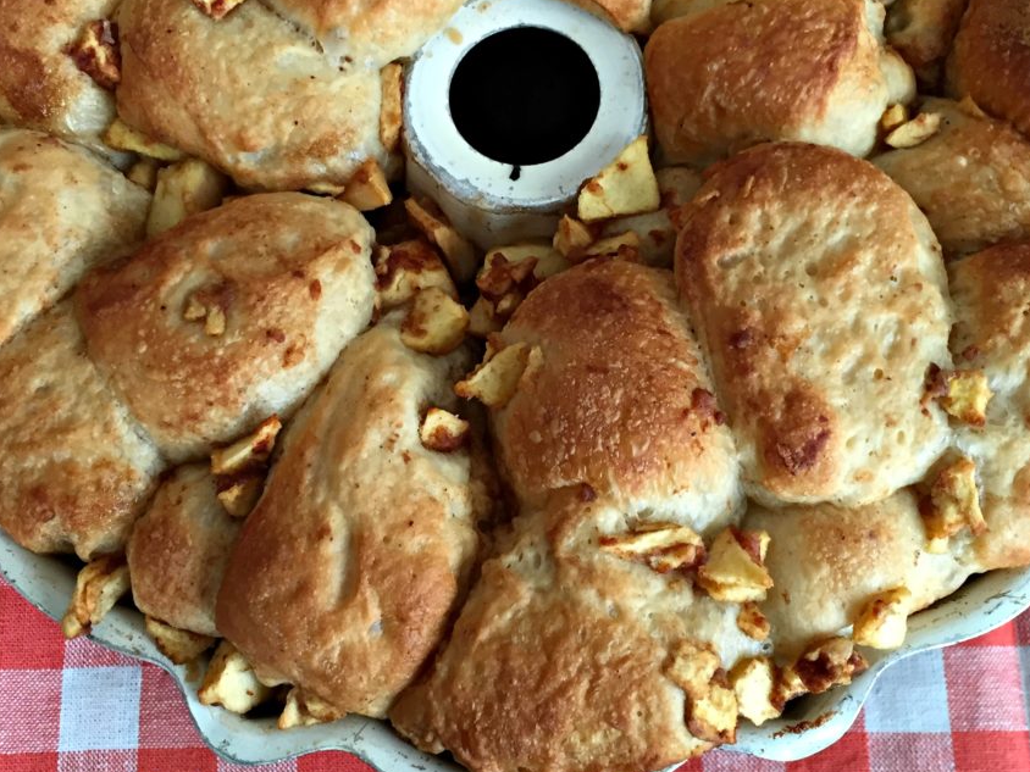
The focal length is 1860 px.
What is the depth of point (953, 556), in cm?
35.8
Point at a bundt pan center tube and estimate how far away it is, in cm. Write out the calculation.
Pixel: (519, 112)
Opposite edges: (441, 206), (596, 17)
Apparent size = sqrt((596 - 441)^2 + (206 - 17)^2) = 244 px
Real size: about 5.1 cm
Distance = focal length * real size / apparent size = 1860 * 5.1 / 244 = 38.9 cm
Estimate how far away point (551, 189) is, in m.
0.38
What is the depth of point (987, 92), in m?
0.37
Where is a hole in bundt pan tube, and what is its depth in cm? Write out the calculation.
Pixel: (524, 95)
Opposite edges: (450, 106), (599, 85)
Apparent size = sqrt((599 - 450)^2 + (106 - 85)^2) = 150 px
Real size: about 3.1 cm
Distance = focal length * real size / apparent size = 1860 * 3.1 / 150 = 38.4 cm
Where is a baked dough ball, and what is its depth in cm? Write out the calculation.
Pixel: (356, 532)
Opposite edges: (315, 693), (398, 318)
Apparent size = sqrt((398 - 315)^2 + (693 - 318)^2) = 384 px
Real size: about 7.3 cm
Distance = focal length * real size / apparent size = 1860 * 7.3 / 384 = 35.4 cm
